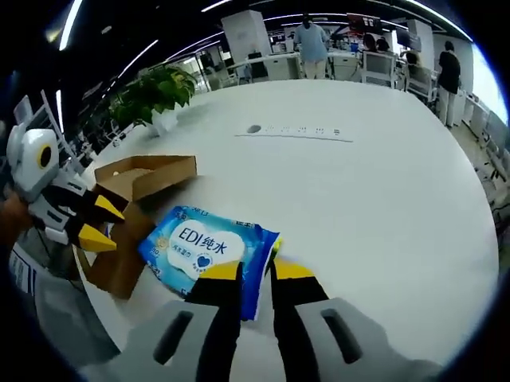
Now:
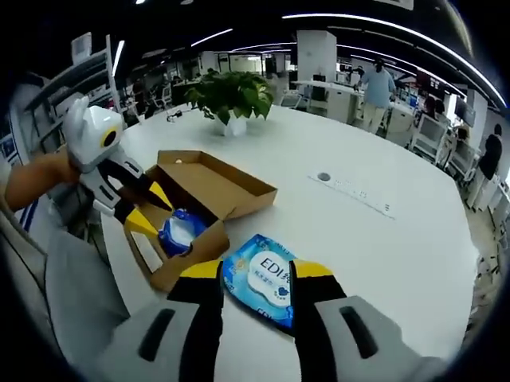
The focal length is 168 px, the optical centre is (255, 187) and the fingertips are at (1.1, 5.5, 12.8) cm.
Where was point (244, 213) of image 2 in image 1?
[158, 190]
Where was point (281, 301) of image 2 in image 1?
[202, 273]
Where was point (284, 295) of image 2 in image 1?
[204, 266]
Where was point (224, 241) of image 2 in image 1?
[146, 224]
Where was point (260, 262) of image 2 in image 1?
[179, 234]
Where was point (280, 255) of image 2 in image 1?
[199, 220]
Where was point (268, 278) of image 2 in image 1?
[187, 249]
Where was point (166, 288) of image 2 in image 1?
[112, 286]
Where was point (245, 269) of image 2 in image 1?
[165, 247]
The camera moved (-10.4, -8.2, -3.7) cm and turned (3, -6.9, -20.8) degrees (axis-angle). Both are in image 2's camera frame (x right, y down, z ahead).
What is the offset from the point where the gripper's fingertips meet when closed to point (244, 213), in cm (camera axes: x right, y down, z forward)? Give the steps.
Same point in image 1: (158, 190)
Lens distortion: too large to triangulate
Depth by eye ~ 30.0 cm
Right of the camera = (x - centre x) * depth / focal length = (244 - 255) * 30.0 / 168 = -2.0 cm
Down from the camera = (y - centre y) * depth / focal length = (213 - 187) * 30.0 / 168 = 4.6 cm
Offset = (right, down, depth) - fingertips = (-2.0, 4.6, 30.0) - (1.1, 5.5, 12.8) = (-3.1, -0.9, 17.2) cm
Between the fingers? no
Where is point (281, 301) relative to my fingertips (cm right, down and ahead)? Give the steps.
Same point in image 1: (202, 273)
Lens distortion: too large to triangulate
Depth by eye ~ 19.4 cm
Right of the camera ~ 3.6 cm
Down from the camera ~ 15.9 cm
Offset = (right, down, depth) - fingertips = (3.6, 15.9, 19.4) - (1.1, 5.5, 12.8) = (2.5, 10.4, 6.6) cm
Between the fingers? no
